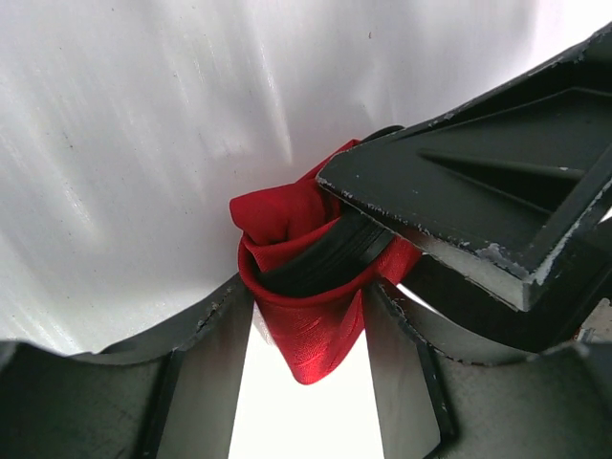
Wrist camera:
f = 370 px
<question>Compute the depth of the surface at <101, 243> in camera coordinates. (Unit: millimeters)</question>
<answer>120</answer>
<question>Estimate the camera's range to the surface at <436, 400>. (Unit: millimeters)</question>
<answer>65</answer>
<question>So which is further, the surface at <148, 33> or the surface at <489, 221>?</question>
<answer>surface at <148, 33></answer>
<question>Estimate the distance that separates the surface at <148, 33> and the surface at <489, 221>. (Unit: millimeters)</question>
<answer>105</answer>
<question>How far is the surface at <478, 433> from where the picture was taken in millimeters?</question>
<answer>56</answer>
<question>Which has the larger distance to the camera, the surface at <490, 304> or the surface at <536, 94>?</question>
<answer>surface at <490, 304></answer>
